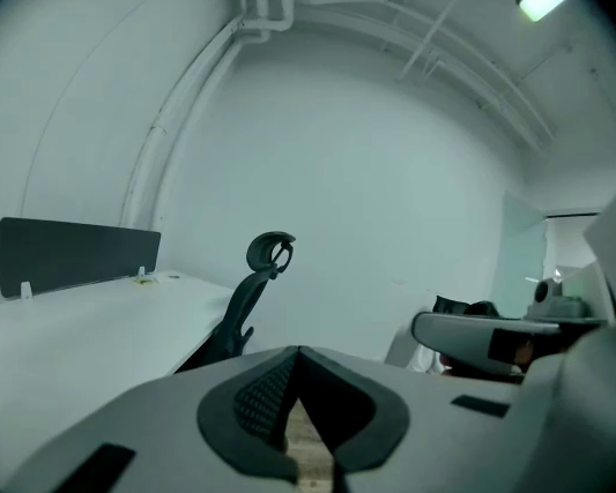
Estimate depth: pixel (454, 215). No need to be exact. 127 centimeters.
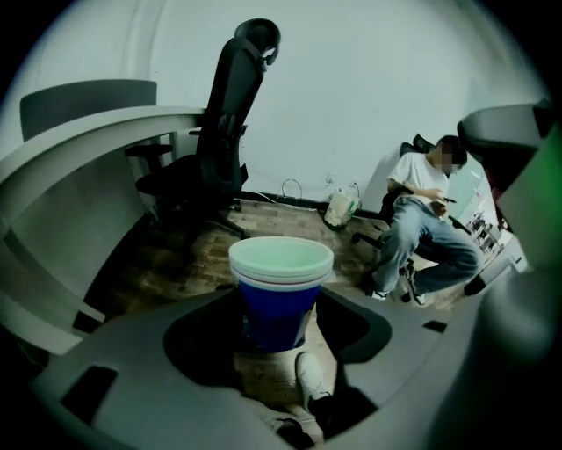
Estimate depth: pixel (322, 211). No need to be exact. 137 centimeters.
